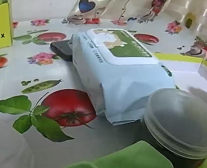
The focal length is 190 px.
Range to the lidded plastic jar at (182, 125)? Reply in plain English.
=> The lidded plastic jar at (182, 125) is at a depth of 12.8 centimetres.
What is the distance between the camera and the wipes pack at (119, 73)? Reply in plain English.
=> The range from the camera to the wipes pack at (119, 73) is 17.4 centimetres.
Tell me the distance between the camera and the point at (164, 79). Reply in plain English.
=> The camera is separated from the point at (164, 79) by 18.5 centimetres.
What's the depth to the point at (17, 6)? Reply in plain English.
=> Relative to the camera, the point at (17, 6) sits at a depth of 47.1 centimetres.
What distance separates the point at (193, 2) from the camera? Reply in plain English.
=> From the viewpoint of this photo, the point at (193, 2) is 58.1 centimetres away.
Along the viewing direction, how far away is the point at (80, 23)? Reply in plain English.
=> Seen from the camera, the point at (80, 23) lies at a depth of 53.0 centimetres.
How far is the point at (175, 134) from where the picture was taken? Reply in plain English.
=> From where the picture was taken, the point at (175, 134) is about 11.8 centimetres away.
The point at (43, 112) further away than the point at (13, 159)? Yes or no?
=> Yes.
